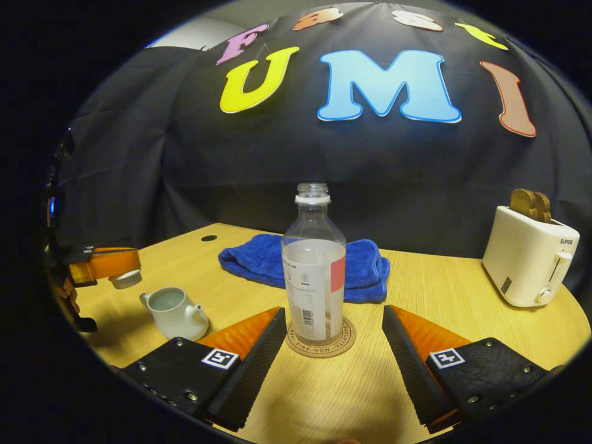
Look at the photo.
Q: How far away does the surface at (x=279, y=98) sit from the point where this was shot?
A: I'd estimate 52 cm.
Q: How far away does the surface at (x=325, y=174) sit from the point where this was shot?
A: I'd estimate 51 cm.
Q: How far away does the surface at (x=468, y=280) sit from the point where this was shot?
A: I'd estimate 25 cm.
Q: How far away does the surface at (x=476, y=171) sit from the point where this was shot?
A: I'd estimate 30 cm.
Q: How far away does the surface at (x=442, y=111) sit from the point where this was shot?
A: I'd estimate 30 cm.
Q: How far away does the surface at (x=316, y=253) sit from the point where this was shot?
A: I'd estimate 15 cm.
